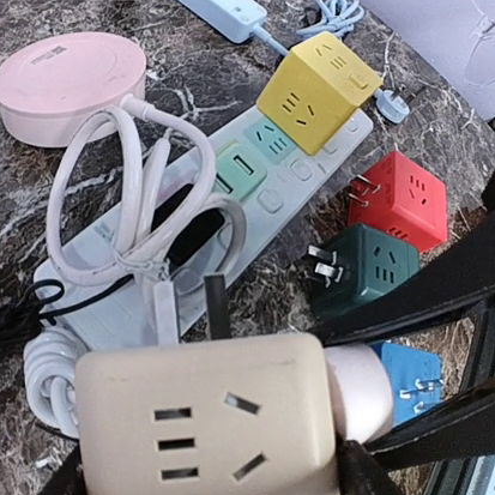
- If the photo is flipped horizontally, on which side of the red cube seen at (400, 199) would the beige socket cube seen at (209, 439) appear: right or left?
- right
- Starting at the red cube seen at (400, 199) in the picture, which horizontal direction leads toward the white power strip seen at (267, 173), right or left?
- left
- If both were identical tools, which would look larger to this wrist camera, the white power strip or the beige socket cube seen at (209, 439)?
- the beige socket cube
